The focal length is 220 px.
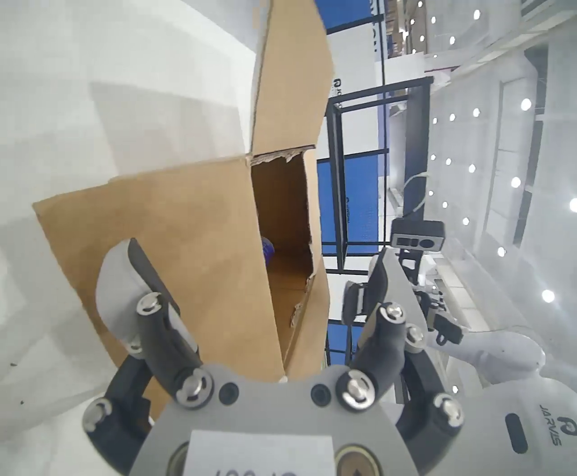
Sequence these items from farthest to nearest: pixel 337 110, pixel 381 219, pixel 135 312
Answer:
pixel 381 219 > pixel 337 110 > pixel 135 312

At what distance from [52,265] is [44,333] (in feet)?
0.184

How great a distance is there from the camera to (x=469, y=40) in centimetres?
348.6

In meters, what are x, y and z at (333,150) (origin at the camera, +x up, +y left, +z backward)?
(0.381, -0.241, -0.896)

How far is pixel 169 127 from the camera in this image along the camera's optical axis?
0.279 meters

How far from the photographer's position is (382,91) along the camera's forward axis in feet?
2.457

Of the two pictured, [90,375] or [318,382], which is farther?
[90,375]

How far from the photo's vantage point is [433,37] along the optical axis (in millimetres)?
3737

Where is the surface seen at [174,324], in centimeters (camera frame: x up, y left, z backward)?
(-3.0, 3.7, -7.7)

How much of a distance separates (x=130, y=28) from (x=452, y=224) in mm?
6297

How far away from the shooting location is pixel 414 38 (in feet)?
12.503

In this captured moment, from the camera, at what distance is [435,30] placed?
12.042 feet

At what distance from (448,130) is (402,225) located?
20.202 ft

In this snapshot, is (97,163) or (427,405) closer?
(427,405)

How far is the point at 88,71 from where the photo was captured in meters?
0.186

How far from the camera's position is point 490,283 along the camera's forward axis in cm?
419.4

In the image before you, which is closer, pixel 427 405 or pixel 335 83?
pixel 427 405

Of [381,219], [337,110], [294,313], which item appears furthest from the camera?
[381,219]

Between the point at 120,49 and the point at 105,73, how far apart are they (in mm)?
39

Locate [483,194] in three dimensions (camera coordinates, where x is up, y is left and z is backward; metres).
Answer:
(0.979, -4.323, -4.243)

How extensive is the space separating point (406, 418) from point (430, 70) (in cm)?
590.9

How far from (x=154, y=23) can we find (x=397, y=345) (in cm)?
40.6

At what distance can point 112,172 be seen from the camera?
214 mm
